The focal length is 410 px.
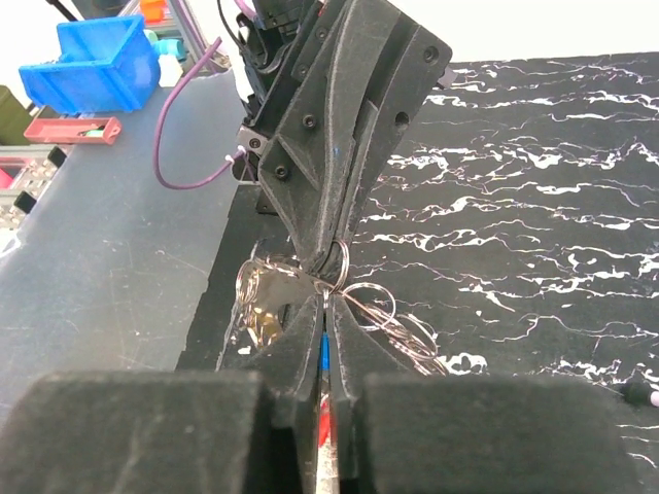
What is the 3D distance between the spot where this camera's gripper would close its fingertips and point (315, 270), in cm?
1.7

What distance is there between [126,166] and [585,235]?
72.2 cm

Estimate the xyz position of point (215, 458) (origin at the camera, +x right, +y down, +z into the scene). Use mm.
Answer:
(-8, 15, 29)

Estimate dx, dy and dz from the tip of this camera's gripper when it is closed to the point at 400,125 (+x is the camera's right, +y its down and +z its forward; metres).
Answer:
(0.034, -0.079, 0.040)

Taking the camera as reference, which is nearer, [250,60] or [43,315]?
[250,60]

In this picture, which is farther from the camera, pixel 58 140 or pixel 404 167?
pixel 58 140

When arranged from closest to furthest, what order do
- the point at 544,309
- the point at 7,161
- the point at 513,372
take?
the point at 513,372
the point at 544,309
the point at 7,161

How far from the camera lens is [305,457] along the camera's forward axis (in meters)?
0.06

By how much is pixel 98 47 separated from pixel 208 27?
0.818 feet

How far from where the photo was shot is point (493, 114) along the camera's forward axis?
0.62m

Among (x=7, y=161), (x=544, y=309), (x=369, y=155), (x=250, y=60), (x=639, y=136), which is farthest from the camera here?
(x=7, y=161)

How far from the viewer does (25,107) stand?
1.99 meters

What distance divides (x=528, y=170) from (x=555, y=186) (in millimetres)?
42

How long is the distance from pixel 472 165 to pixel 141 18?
679 millimetres

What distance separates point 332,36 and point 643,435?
17.29 inches

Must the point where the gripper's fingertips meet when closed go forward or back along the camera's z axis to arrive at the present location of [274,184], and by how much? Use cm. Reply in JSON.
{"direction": "forward", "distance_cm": 5.8}

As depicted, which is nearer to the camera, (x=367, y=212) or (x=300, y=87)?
(x=300, y=87)

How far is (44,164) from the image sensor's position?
2.436 ft

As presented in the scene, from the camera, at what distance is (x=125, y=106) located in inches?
31.04

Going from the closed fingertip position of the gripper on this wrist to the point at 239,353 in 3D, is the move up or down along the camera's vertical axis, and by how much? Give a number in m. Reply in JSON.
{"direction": "down", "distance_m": 0.104}

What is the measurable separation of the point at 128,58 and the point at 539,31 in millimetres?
733

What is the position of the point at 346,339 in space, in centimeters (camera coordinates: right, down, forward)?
(0.4, 2.1, 9.9)

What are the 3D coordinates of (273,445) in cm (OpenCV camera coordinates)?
(-0.6, 2.2, 4.5)

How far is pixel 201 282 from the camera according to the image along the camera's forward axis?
1.802 feet

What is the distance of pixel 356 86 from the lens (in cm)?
17.4

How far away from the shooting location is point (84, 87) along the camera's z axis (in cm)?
76.1

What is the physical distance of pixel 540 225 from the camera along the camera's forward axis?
506 millimetres
